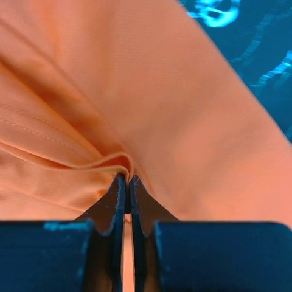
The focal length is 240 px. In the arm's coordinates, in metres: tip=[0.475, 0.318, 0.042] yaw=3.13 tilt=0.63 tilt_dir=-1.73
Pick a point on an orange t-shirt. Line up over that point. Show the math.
Orange t-shirt: pixel (55, 91)
Spot straight below the gripper: (125, 174)
Error right in the image ≈ -0.043 m
Error up in the image ≈ 0.055 m
Image right, in the arm's axes = (cos(yaw), sin(yaw)) = (cos(3.13), sin(3.13)) = (-1.000, 0.012)
Image up, in the arm's axes = (-sin(yaw), cos(yaw)) = (-0.012, -1.000)
Move = error right · image right + error up · image up = -0.043 · (-1.000, 0.012) + 0.055 · (-0.012, -1.000) = (0.042, -0.056) m
Target = tip + move = (0.475, 0.318) + (0.042, -0.056) = (0.517, 0.262) m
Distance to move = √(0.042² + (-0.056)²) = 0.070 m
Lined up already (within 0.02 m)? 0.070 ≥ 0.02, so no
